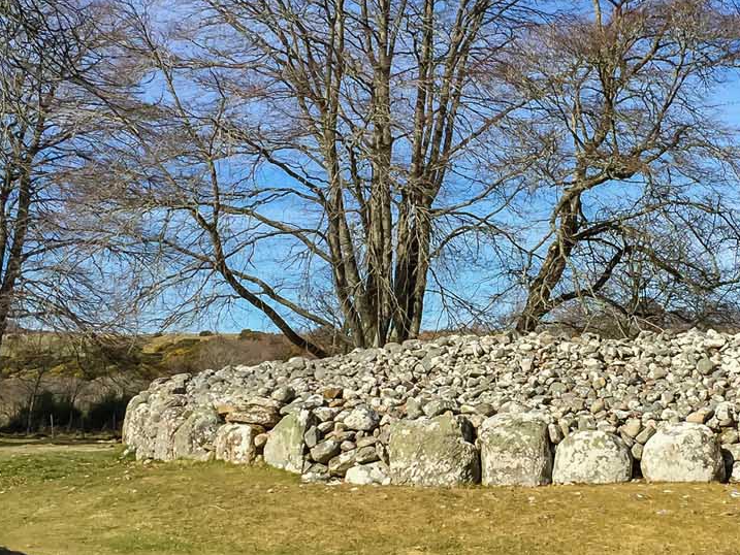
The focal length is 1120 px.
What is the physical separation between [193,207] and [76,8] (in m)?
13.2

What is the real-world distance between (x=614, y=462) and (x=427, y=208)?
7586 millimetres

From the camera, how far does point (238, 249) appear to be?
785 inches

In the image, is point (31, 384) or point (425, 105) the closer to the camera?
point (425, 105)

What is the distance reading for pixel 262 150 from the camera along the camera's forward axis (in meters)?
19.5

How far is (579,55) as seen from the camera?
18467 mm

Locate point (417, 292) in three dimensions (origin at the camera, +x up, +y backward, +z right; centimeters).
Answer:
(-27, -2060, 89)

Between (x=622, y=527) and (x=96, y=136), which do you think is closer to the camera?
(x=622, y=527)

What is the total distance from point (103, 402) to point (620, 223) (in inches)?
600

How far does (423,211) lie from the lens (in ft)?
61.8

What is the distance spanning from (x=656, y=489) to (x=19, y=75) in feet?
26.2

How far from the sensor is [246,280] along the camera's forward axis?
20378mm

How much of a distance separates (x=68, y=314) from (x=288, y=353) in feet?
23.7

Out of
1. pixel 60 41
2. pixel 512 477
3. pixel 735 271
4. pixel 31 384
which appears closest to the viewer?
pixel 60 41

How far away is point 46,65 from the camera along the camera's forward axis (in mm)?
6215

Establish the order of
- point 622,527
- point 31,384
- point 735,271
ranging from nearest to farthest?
point 622,527, point 735,271, point 31,384

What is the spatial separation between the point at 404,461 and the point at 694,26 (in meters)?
9.74

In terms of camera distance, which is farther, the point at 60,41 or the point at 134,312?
the point at 134,312

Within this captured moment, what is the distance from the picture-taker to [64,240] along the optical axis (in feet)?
75.1

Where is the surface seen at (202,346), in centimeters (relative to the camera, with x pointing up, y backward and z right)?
(-206, -3486, -491)

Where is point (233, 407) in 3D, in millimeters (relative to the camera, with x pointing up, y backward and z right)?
(-1614, -14286, -1643)

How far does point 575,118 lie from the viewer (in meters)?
18.8

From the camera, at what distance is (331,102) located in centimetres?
1954
